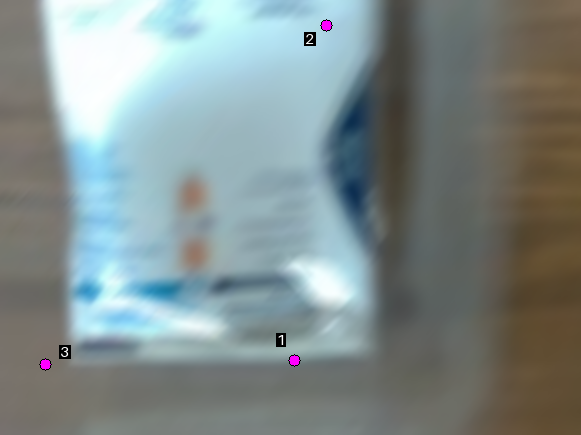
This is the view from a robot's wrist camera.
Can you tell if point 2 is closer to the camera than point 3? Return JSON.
{"result": true}
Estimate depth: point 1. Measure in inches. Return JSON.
{"result_in": 11.9}
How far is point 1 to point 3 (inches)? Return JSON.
{"result_in": 3.6}
